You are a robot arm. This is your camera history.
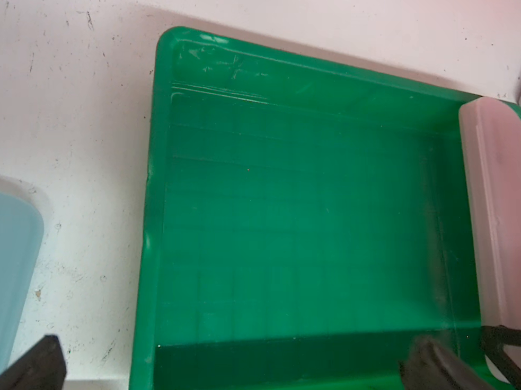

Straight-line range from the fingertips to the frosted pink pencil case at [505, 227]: 29.6 cm.
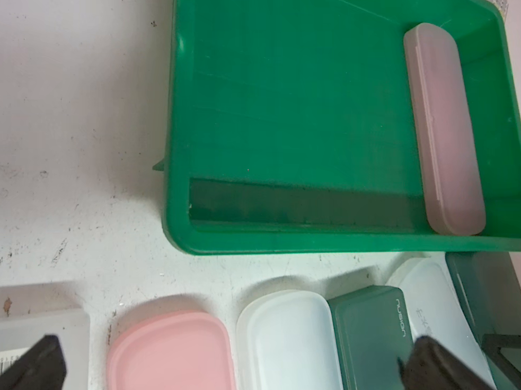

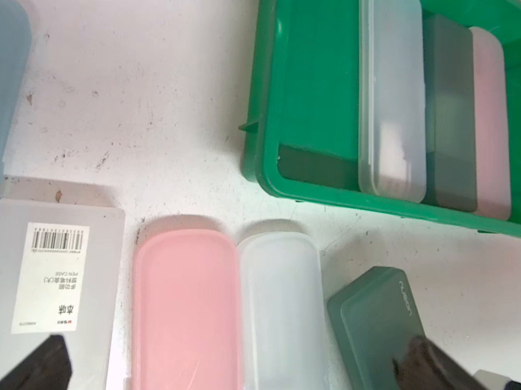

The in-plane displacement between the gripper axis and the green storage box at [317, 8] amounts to 8.1 cm right and 5.2 cm up.
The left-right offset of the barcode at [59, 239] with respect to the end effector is 10.1 cm left.
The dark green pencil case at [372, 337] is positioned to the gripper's right.
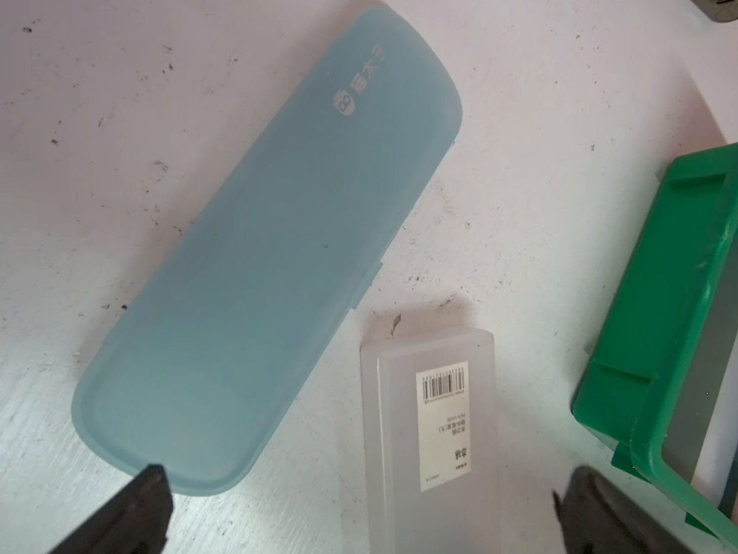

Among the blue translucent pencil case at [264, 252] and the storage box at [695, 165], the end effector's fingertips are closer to the blue translucent pencil case.
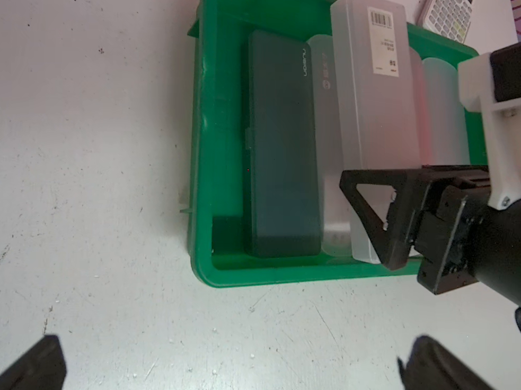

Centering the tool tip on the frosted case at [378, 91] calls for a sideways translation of 12.2 cm right.
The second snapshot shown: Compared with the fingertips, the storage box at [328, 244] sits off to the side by 6.0 cm right.
